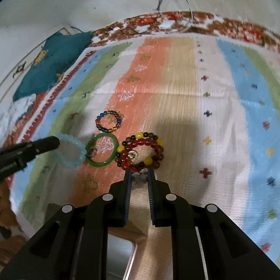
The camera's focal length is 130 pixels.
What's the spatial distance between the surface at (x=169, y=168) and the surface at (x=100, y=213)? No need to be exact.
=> I get 6 inches.
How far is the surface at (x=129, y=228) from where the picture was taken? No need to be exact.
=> Maybe 7 inches.
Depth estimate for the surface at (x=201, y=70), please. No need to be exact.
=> The surface at (x=201, y=70) sits about 12 inches away.
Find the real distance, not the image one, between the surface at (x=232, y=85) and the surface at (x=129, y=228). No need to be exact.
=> Around 15 inches, point to point.
